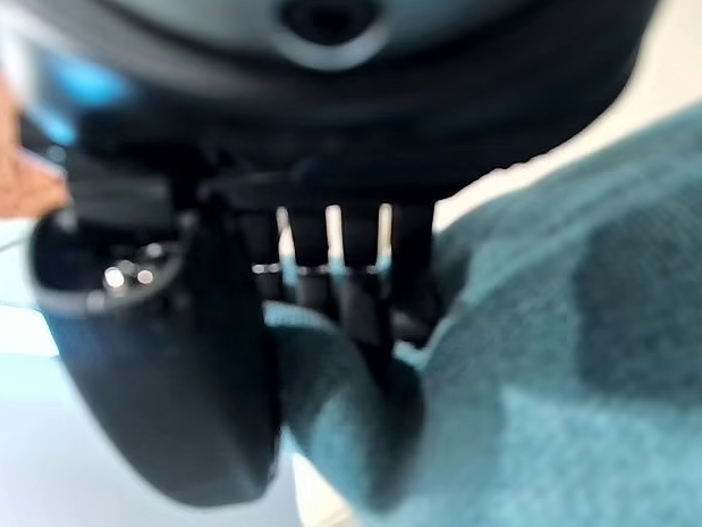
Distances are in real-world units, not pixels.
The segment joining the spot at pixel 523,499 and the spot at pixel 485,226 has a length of 3 inches.
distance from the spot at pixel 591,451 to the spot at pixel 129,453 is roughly 4 inches
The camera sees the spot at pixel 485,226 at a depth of 4 inches.
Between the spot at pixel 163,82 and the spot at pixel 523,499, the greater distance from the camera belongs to the spot at pixel 523,499.
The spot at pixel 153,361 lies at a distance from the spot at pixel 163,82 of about 2 inches.
